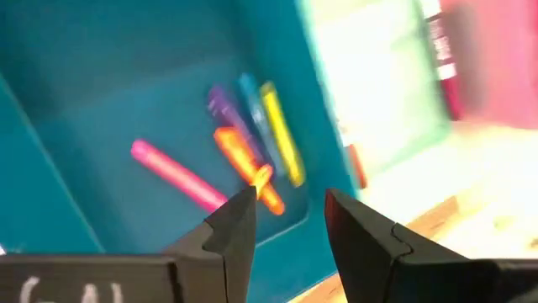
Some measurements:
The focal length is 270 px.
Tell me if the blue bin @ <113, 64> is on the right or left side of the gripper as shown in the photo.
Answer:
left
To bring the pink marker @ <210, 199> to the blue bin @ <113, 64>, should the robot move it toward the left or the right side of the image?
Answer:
left
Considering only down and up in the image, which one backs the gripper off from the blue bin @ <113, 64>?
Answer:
down
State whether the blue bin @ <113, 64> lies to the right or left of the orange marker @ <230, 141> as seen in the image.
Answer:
left
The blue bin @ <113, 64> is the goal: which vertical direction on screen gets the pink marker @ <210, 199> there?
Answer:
up
